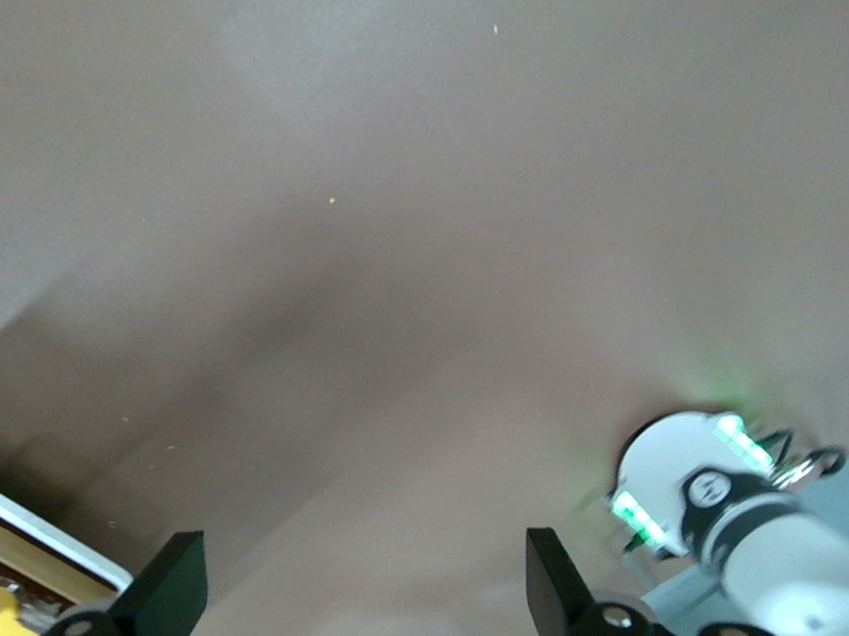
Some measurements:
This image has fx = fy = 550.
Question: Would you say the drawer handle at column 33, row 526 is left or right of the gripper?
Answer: My answer: left.

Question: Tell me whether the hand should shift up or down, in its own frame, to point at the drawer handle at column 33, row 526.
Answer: The gripper should go down.

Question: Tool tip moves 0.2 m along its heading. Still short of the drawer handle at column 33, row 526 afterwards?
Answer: Yep

